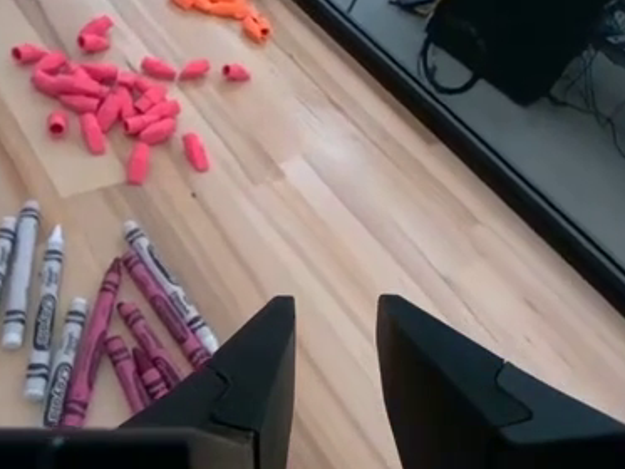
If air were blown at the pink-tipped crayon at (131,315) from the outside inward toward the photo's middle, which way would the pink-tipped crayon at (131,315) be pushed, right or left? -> right
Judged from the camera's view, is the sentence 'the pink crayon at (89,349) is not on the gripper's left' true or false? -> false
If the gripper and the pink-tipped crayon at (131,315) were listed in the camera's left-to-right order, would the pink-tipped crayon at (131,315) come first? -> yes
